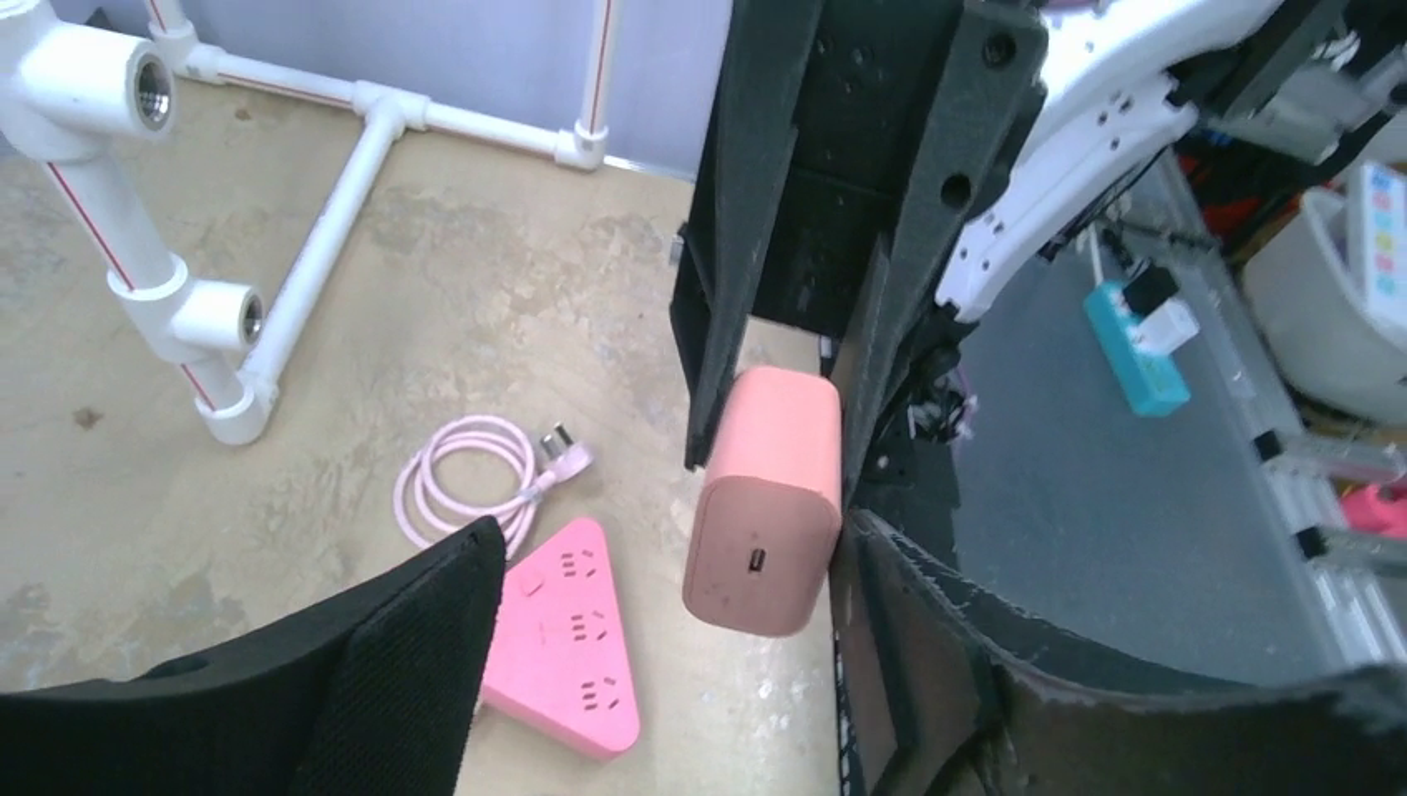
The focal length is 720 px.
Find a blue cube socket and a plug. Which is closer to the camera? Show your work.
Blue cube socket: at (1150, 377), depth ≈ 75.0 cm
Plug: at (569, 455), depth ≈ 54.1 cm
Depths: 54.1 < 75.0
Closer: plug
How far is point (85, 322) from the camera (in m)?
0.52
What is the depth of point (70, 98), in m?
0.26
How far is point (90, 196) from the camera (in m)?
0.30
